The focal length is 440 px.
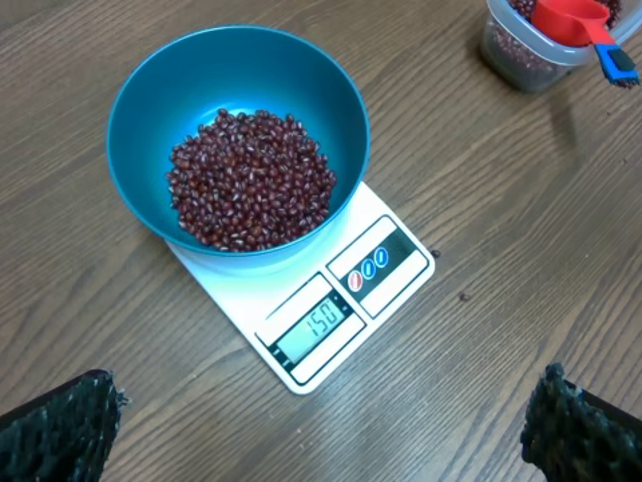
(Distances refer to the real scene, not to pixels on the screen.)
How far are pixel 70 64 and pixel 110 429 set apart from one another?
1.375 ft

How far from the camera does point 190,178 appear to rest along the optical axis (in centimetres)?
32.0

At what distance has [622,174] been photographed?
40.5 centimetres

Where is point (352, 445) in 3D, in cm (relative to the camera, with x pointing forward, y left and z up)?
(31.7, -2.3, -15.0)

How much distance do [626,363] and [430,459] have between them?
0.185 meters

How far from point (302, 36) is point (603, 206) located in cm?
33.1

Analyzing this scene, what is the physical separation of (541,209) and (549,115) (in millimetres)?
104

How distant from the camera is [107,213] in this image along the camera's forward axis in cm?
36.4

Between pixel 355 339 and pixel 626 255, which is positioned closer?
pixel 355 339

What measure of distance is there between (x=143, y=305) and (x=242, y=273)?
8.7cm

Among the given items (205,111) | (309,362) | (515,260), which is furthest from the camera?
(515,260)

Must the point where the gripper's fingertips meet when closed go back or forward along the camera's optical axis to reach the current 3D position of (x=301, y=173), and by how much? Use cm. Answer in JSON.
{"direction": "forward", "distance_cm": 22.8}

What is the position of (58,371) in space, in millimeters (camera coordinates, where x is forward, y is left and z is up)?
(323, 194, -96)

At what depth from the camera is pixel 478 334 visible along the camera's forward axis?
349mm

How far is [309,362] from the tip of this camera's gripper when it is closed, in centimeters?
23.0

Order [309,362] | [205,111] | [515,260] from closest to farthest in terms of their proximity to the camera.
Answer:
[309,362] < [205,111] < [515,260]

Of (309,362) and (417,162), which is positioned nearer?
(309,362)

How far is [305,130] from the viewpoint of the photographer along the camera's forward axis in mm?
349

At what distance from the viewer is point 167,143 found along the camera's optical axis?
0.330 m

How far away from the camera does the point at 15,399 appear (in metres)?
0.315

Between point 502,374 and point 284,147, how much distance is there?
246 millimetres

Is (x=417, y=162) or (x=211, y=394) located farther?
(x=417, y=162)

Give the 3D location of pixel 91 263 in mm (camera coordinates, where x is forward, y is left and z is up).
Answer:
(350, 183, -18)

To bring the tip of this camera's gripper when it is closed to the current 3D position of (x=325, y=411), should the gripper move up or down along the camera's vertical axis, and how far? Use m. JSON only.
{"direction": "down", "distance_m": 0.093}

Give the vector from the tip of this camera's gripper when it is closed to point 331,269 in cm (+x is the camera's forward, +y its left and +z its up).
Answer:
(24.1, -0.7, 1.2)

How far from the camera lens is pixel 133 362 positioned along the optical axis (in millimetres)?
327

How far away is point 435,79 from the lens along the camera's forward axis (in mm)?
427
